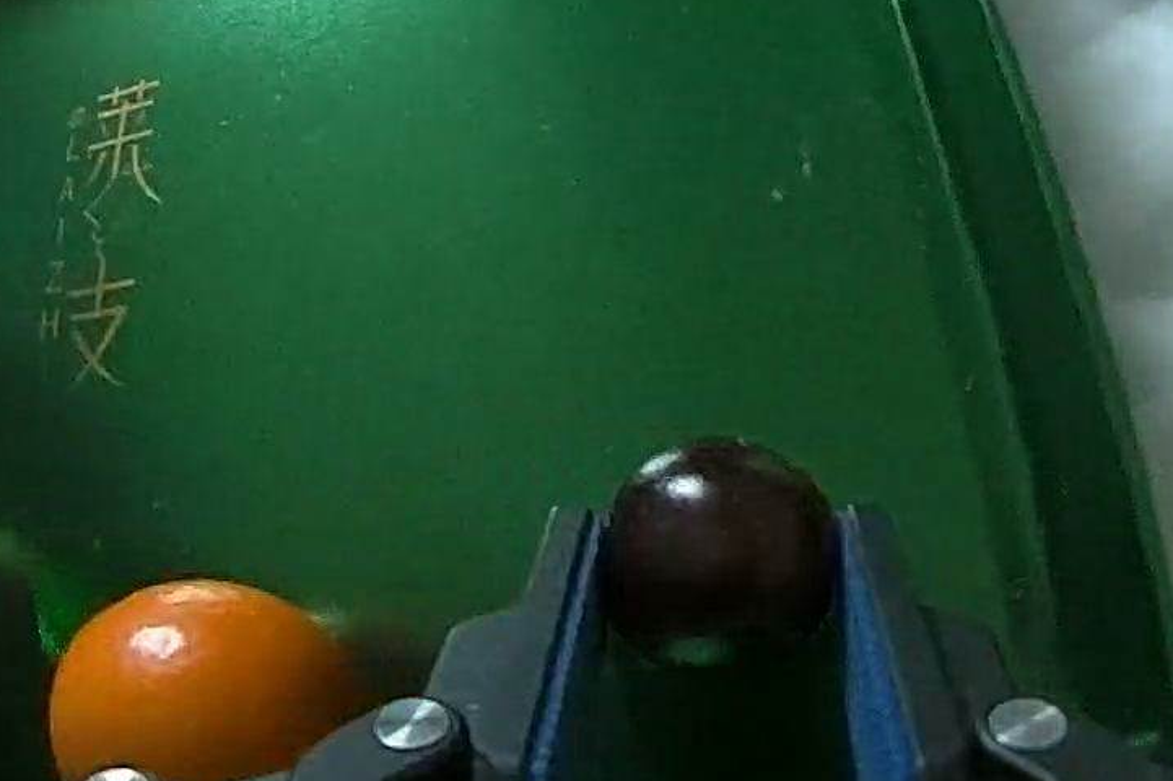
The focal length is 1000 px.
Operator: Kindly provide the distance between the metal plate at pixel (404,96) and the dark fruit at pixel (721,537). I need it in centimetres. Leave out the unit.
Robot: 9.7
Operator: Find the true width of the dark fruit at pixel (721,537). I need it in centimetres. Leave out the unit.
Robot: 2.5
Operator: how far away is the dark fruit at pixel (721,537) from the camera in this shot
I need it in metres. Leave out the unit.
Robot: 0.106
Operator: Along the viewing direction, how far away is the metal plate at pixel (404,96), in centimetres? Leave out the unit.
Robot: 16.2
